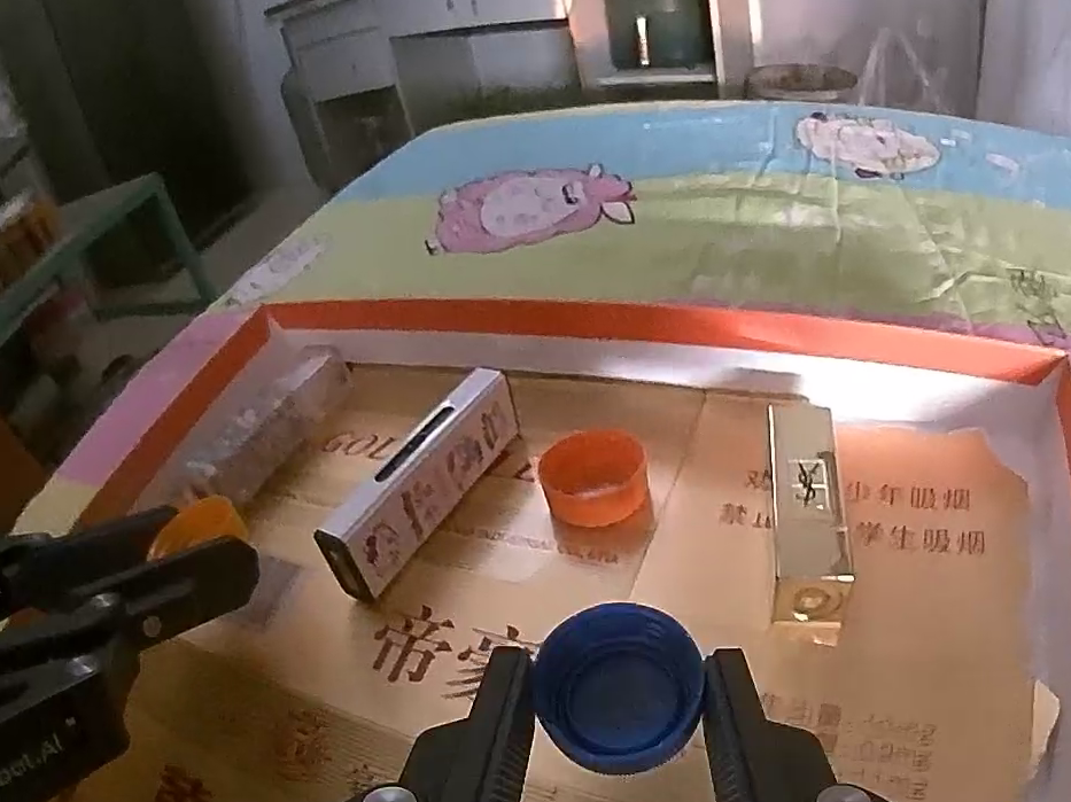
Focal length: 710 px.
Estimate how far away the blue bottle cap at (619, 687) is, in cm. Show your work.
Actual span ≈ 3.0 cm
Edge pixels: (619, 602), (619, 775)
Span in the image = 775 − 602 = 173 px
Distance = focal length × actual span ÷ span in the image = 710 × 3.0 ÷ 173 = 12.3 cm
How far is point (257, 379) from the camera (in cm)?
26.4
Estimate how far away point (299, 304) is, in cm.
25.9
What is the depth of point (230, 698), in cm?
17.0
